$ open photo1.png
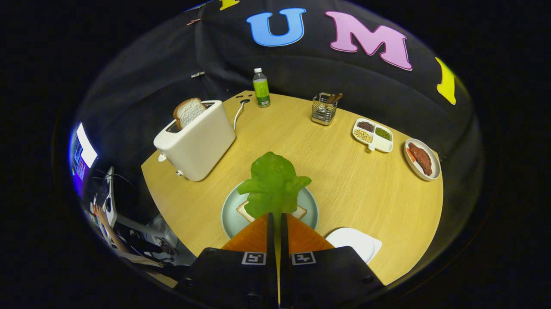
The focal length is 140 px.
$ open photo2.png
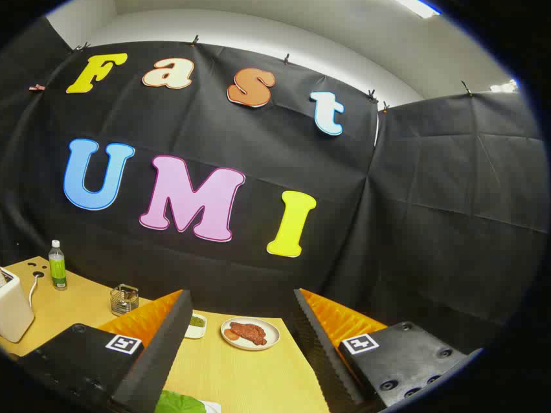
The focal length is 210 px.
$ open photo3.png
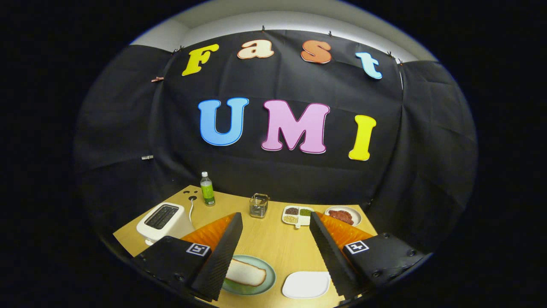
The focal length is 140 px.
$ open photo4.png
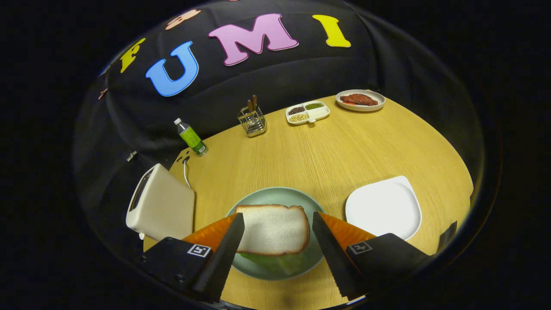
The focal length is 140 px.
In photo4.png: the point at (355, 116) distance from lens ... 383 millimeters
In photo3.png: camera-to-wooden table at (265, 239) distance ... 462 millimeters
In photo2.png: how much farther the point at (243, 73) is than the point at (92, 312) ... 383 millimeters
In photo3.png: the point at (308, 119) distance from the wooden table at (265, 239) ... 673 millimeters
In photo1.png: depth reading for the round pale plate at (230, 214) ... 268 millimeters
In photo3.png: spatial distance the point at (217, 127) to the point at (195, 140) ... 194 millimeters
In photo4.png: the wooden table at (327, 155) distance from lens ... 319 millimeters
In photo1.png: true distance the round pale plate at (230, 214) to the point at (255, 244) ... 214 millimeters
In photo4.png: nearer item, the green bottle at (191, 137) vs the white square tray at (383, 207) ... The white square tray
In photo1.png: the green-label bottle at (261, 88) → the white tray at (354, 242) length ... 662 millimeters
